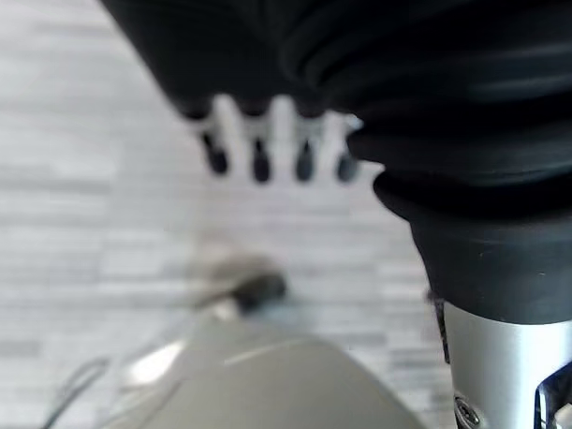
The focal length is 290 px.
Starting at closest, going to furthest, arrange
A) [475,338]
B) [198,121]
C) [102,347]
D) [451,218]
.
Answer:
[451,218], [475,338], [198,121], [102,347]

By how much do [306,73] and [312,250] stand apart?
1.719 ft

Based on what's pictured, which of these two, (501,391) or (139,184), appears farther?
(139,184)

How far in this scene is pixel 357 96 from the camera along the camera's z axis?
0.255 ft

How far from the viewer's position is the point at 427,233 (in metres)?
0.085

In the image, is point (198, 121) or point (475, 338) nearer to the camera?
point (475, 338)

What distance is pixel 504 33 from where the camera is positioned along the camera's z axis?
70 mm

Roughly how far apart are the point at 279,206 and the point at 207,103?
50.2 centimetres

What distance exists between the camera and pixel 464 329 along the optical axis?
9.9 centimetres

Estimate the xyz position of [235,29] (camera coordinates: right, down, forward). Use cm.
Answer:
(-1.3, -4.8, 8.1)

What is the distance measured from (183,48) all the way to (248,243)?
505mm

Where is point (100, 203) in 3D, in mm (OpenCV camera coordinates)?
(-351, -19, 575)

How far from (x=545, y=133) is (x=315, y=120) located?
82mm

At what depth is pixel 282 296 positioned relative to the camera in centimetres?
55.6

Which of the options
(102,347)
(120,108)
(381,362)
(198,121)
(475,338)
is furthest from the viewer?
(120,108)

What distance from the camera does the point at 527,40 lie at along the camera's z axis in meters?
0.069

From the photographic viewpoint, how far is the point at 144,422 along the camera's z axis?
0.673 ft

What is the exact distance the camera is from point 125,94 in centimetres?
65.4

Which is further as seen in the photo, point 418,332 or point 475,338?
point 418,332

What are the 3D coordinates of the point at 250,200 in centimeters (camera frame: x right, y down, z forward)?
(-7.3, -2.7, 61.0)

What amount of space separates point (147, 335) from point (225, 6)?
55.4cm

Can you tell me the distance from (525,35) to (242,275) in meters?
0.534

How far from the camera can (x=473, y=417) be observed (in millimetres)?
108
